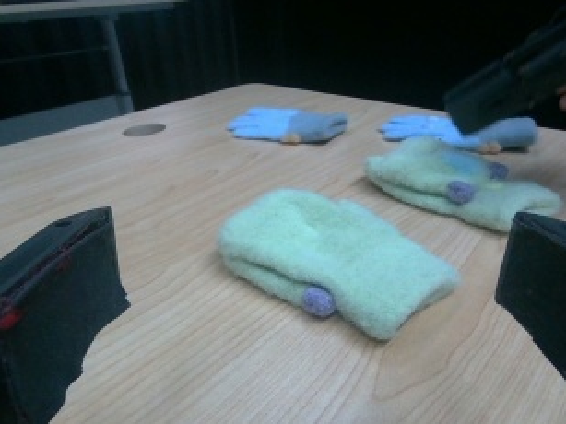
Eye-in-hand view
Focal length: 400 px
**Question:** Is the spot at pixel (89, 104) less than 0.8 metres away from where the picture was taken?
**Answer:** No

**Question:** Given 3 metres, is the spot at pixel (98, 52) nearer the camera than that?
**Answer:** Yes

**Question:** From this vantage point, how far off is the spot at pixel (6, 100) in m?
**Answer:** Roughly 1.44 metres

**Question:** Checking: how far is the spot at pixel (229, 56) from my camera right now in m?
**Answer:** Roughly 2.06 metres

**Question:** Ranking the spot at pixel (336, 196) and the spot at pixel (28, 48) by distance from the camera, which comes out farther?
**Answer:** The spot at pixel (28, 48)

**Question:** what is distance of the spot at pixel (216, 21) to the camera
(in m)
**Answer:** Roughly 1.98 metres

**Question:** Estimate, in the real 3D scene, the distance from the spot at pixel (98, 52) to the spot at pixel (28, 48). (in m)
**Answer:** Roughly 0.25 metres

